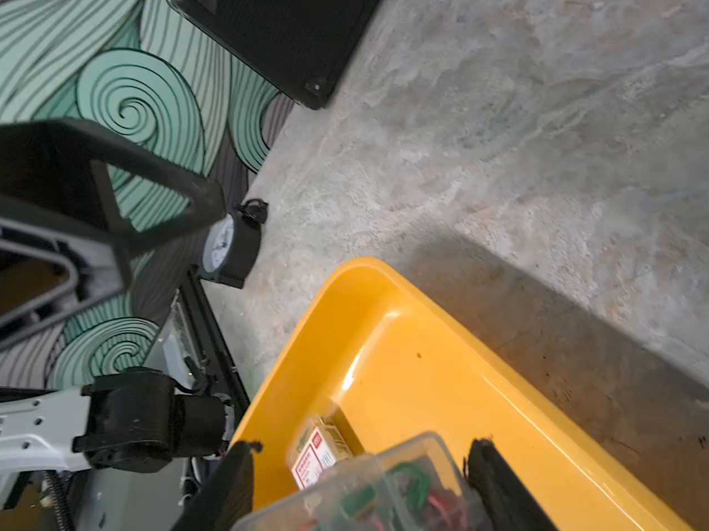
What's the difference between how far point <225, 86> is and how far point <325, 255> is from the camera? Give it in centimeters. Return JSON.
Answer:
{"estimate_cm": 12.7}
How far away from the viewer does point <148, 115> sit? Give it in centimeters. Return JSON.
Answer:
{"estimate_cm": 52.8}
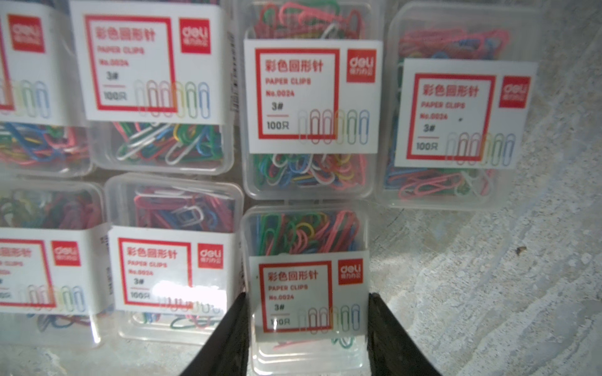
How far away from the viewer does point <506, 241> sit? Give it in centimeters. Return JSON.
Answer:
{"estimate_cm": 11.4}
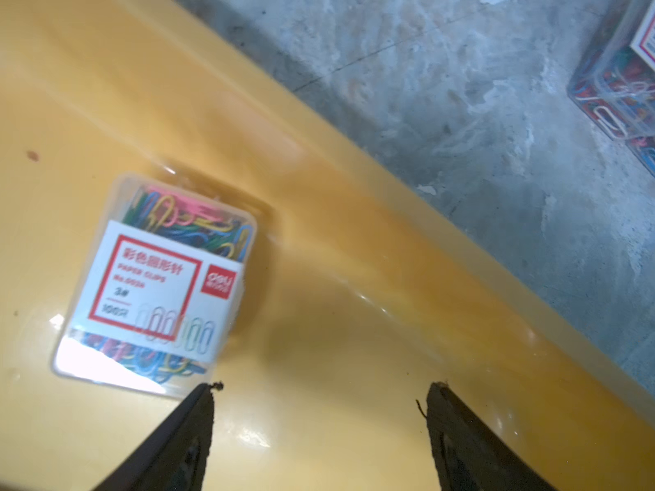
How far away from the viewer does point <512, 94> sit? Give it in centimeters. Return JSON.
Answer:
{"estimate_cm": 16.3}
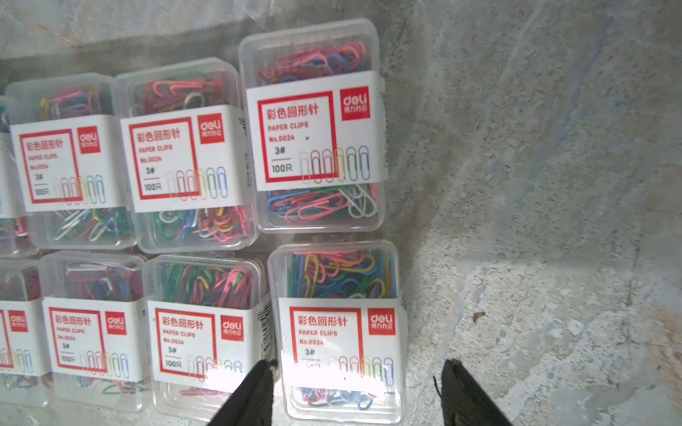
How far away from the viewer does point <478, 147> sit? Give it in centimeters. Return JSON.
Answer:
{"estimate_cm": 11.9}
